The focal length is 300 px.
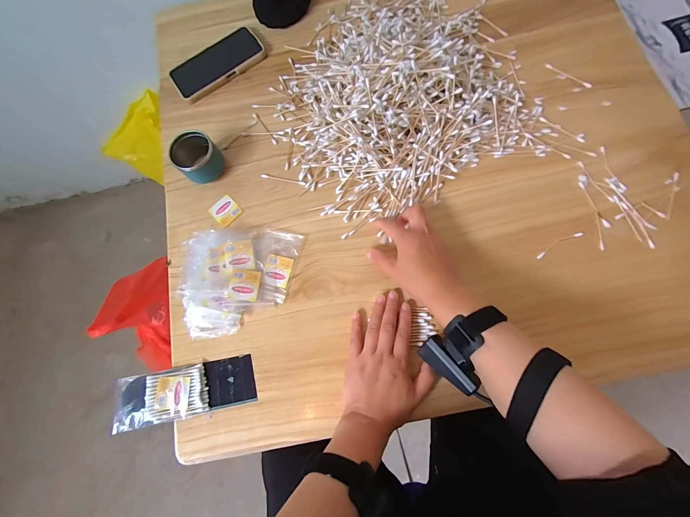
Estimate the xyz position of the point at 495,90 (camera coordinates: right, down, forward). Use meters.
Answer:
(0.223, -0.249, 0.442)

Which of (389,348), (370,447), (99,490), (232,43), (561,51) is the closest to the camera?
(370,447)

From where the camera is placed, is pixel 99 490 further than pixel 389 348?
Yes

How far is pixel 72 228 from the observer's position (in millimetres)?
1149

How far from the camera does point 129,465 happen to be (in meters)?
0.881

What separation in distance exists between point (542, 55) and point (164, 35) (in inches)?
26.45

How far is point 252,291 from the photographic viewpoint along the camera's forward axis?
411 mm

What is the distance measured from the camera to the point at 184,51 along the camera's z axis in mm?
540

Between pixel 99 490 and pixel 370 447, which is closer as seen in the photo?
pixel 370 447

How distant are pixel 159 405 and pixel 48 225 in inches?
47.35

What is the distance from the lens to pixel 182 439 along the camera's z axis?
15.22 inches

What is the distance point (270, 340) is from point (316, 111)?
0.359 metres

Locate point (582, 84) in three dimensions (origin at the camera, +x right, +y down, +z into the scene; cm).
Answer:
(36.5, -26.7, 45.7)

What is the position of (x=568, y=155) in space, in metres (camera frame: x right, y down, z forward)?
(0.324, -0.150, 0.432)

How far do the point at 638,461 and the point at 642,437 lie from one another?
1.7 centimetres

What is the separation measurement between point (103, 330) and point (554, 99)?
872 mm

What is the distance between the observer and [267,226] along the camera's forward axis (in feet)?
1.448

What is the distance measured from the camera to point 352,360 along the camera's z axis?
373 millimetres

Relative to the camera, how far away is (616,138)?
43.2 cm

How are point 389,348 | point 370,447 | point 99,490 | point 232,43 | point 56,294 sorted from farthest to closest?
1. point 56,294
2. point 99,490
3. point 232,43
4. point 389,348
5. point 370,447

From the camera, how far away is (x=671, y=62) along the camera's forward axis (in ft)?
1.698

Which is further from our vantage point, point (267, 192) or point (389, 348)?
point (267, 192)

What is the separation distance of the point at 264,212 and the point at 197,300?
0.512 ft
